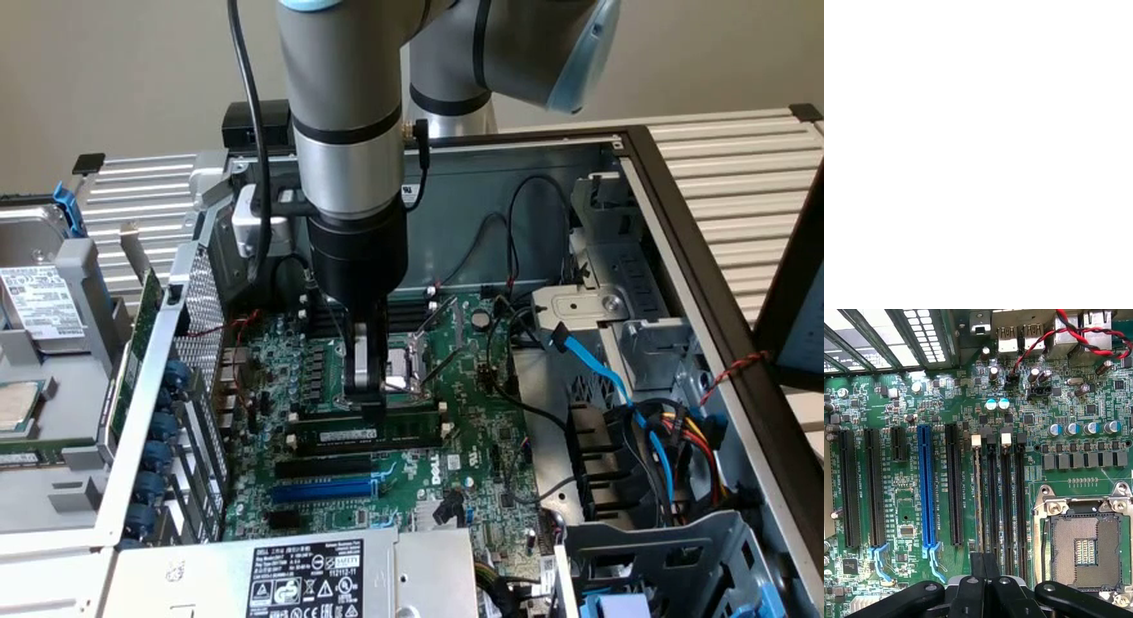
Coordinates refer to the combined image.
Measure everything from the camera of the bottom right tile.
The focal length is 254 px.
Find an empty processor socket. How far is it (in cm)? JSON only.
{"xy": [1086, 550], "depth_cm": 18.6}
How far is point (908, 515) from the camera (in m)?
0.194
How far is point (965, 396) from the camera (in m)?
0.190
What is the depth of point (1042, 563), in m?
0.188
